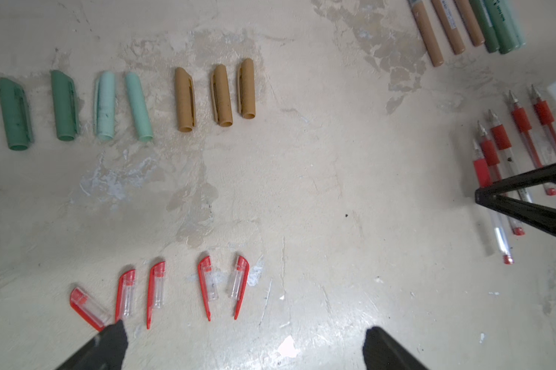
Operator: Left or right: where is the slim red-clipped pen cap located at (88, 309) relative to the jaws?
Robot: left
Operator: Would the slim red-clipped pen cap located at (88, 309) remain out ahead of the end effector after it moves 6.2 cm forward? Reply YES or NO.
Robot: YES
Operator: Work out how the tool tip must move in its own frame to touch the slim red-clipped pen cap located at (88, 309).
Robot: left 12.6 cm, down 8.1 cm, forward 8.6 cm
